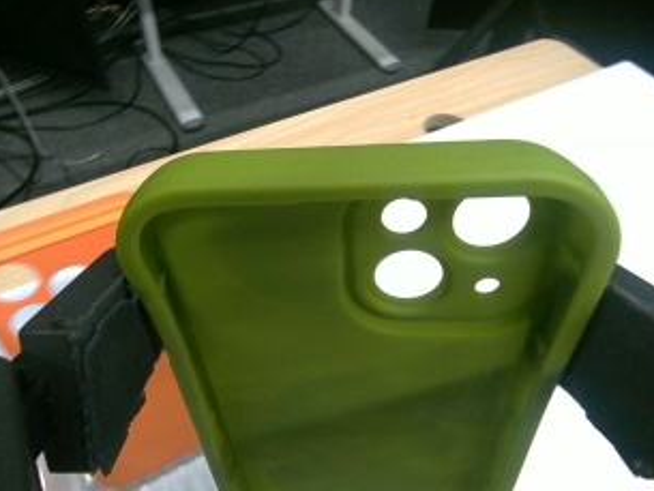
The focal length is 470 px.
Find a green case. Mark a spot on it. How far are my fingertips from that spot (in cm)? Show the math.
Where the fingertips would meet: at (346, 264), depth: about 11.4 cm
Green case: at (365, 384), depth: about 9.5 cm
Ahead = object depth - fingertip depth = 9.5 - 11.4 = -1.9 cm
Right of the fingertips: about 0.2 cm
Down from the fingertips: about 2.3 cm
Distance = sqrt(ahead^2 + right^2 + down^2) = sqrt((-1.9)^2 + 0.2^2 + 2.3^2) = 3.0 cm
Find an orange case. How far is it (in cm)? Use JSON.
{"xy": [58, 241], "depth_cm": 16.8}
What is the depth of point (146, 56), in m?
1.55
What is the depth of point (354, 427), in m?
0.10
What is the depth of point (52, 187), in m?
1.26
